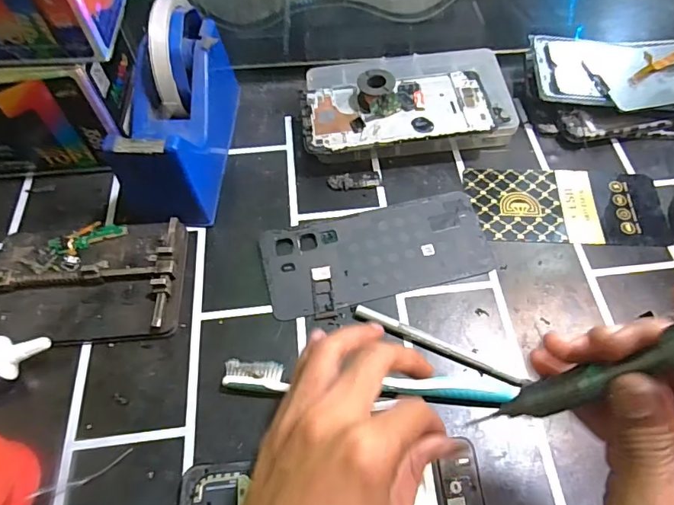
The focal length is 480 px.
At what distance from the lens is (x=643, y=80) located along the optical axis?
398mm

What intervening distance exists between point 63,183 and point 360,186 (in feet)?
0.787

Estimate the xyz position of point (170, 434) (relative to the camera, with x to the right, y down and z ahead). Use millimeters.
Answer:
(-100, 110, 294)

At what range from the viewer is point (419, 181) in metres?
0.391

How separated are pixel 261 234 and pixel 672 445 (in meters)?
0.282

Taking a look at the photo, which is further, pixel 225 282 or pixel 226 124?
pixel 226 124

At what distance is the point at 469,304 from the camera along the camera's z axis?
33.3 centimetres

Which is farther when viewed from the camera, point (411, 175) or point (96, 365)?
point (411, 175)

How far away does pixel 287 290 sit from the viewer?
0.341m

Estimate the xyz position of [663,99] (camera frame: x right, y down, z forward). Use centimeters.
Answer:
(27.5, -12.9, 38.7)

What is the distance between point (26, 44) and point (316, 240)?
0.221m

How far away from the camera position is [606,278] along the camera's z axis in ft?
1.104

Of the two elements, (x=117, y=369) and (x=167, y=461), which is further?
(x=117, y=369)

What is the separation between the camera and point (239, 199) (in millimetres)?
388

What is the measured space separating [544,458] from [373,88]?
11.56 inches

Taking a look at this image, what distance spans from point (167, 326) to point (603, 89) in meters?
0.389

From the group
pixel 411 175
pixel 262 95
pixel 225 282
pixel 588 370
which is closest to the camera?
pixel 588 370

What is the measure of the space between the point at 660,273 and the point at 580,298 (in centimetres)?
6.9

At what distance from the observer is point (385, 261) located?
1.136 ft

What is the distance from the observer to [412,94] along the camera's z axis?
1.317 feet

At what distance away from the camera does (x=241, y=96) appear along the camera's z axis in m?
0.449

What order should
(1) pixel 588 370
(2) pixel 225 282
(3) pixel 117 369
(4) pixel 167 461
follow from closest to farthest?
(1) pixel 588 370, (4) pixel 167 461, (3) pixel 117 369, (2) pixel 225 282

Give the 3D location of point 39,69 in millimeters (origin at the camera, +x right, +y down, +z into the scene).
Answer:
(-194, -120, 329)
